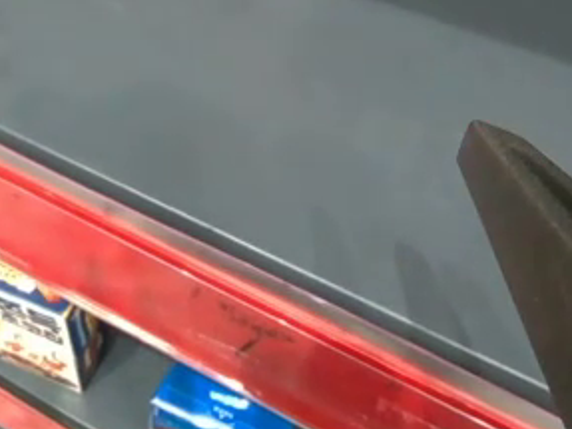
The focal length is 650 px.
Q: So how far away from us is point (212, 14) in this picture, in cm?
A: 28.1 centimeters or so.
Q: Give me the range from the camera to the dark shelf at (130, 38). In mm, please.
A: It's 264 millimeters away.
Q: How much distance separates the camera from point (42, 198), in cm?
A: Depth: 23.4 centimeters.
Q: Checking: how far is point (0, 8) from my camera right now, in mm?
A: 259 millimeters from the camera.
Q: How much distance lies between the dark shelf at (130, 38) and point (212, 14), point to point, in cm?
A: Straight line: 4.0 centimeters.
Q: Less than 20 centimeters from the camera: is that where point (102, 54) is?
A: No.
